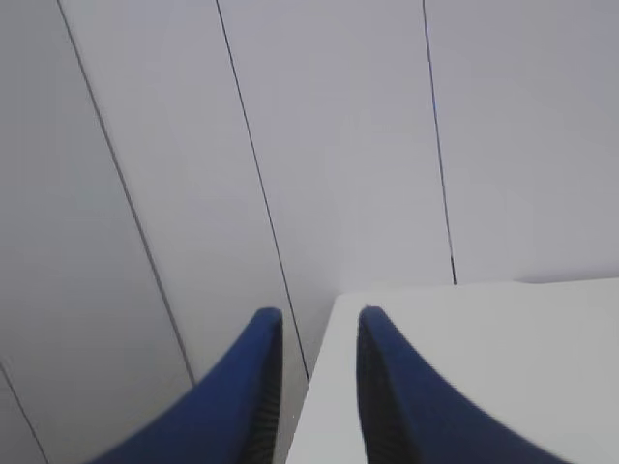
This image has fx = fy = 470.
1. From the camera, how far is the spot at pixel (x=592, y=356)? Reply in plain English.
The distance between the lens and the spot at pixel (x=592, y=356) is 784 millimeters.
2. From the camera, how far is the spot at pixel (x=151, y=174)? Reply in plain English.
The distance between the lens and the spot at pixel (x=151, y=174) is 1121 millimeters.
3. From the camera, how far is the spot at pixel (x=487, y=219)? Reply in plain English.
The distance between the lens and the spot at pixel (x=487, y=219) is 1027 millimeters.
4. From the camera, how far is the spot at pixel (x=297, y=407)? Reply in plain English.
The distance between the lens and the spot at pixel (x=297, y=407) is 1306 millimeters.
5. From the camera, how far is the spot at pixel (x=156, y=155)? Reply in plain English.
The distance between the lens and the spot at pixel (x=156, y=155) is 1100 millimeters.
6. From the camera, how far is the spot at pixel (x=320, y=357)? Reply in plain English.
The distance between the lens and the spot at pixel (x=320, y=357) is 925 millimeters.
